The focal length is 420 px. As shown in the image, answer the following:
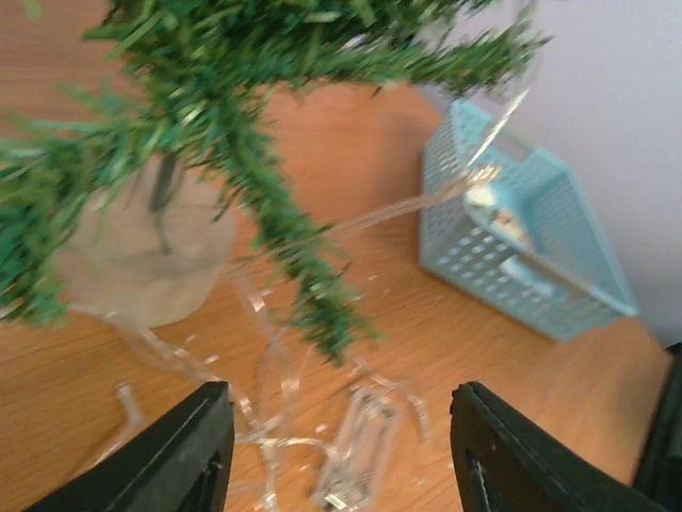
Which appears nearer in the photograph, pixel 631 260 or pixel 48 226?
pixel 48 226

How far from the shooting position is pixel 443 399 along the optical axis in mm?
324

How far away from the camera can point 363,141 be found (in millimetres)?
538

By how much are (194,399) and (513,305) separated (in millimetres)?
400

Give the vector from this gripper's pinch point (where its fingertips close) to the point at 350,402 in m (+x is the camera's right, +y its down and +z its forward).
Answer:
(0.007, 0.063, 0.185)

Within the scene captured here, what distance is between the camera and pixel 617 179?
64.5 centimetres

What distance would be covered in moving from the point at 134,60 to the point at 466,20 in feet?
2.57

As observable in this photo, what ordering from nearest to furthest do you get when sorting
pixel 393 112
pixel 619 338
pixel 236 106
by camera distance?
pixel 236 106
pixel 619 338
pixel 393 112

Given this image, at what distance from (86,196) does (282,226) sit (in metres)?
0.07

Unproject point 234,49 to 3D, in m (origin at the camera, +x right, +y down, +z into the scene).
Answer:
(-0.040, -0.081, 0.161)

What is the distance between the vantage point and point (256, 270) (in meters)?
0.32

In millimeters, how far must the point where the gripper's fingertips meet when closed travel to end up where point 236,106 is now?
117

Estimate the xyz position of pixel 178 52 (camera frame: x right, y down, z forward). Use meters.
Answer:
(-0.054, -0.070, 0.141)

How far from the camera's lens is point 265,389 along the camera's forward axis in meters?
0.26

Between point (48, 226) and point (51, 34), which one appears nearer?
point (48, 226)

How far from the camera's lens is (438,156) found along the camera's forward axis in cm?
50.8

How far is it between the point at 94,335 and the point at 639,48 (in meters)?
0.76

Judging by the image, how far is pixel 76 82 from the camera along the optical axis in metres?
0.35

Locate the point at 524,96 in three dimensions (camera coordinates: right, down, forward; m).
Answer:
(0.319, -0.274, 0.705)

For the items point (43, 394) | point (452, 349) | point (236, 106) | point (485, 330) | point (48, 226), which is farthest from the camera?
point (485, 330)

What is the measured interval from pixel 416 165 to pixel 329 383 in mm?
370

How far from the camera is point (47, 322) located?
0.09 m

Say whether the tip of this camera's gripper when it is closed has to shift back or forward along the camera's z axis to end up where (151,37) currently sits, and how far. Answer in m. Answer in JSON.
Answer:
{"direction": "forward", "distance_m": 0.038}

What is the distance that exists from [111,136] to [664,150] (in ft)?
2.41

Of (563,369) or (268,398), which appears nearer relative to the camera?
(268,398)

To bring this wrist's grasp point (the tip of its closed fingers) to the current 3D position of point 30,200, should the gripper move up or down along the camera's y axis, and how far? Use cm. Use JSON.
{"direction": "up", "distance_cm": 4.7}

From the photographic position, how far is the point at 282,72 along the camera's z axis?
0.17 metres
